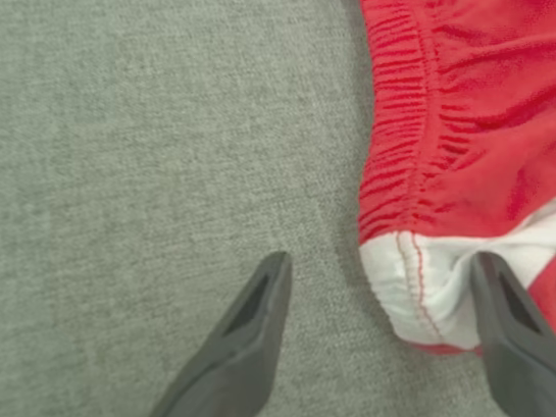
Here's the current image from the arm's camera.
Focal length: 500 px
The range from the camera to pixel 363,3 is 5.6 in.
The distance separating pixel 363,3 and pixel 146,96 is roughly 2.6 in.
The image puts pixel 442,191 at a depth of 4.4 in.
Weighing pixel 146,96 against pixel 511,211 for camera distance, the nearer is pixel 511,211.
The camera's distance to pixel 101,100 is greater than its distance to pixel 509,203 by 0.9 in.
The distance between the camera and pixel 270,132 comes out to 5.2 in.
The distance separating pixel 442,191 and pixel 270,132 is roughly 1.9 in.
In the real scene, pixel 101,100 and pixel 511,211 are separated by 4.1 in, point to point.
